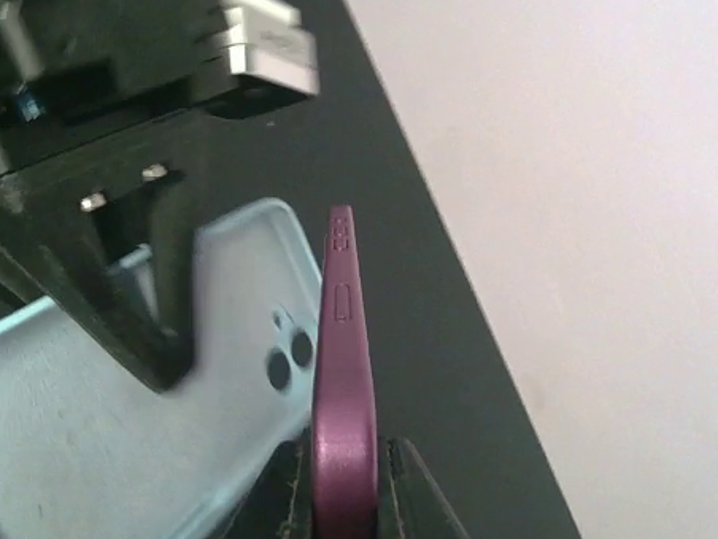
What's the camera's distance to the case at x=61, y=476? Tell me briefly.
=> Around 5.6 in.
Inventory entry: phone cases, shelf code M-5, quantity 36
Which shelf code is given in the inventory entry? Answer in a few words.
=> Shelf code M-5
In terms of distance from the camera, does the spot at pixel x=35, y=492 exceed the spot at pixel x=714, y=383? True or false?
=> False
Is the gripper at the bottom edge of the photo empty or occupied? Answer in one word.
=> Occupied
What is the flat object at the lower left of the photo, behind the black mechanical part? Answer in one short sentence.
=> It is a light blue phone case.
What's the distance to the spot at pixel x=7, y=212 from the camera position? Tell me briefly.
=> Its depth is about 5.1 in.
depth of the spot at pixel x=534, y=115
Tell me briefly.
=> 22.8 in, roughly.
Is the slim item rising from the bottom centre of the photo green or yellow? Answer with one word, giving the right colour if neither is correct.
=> Purple
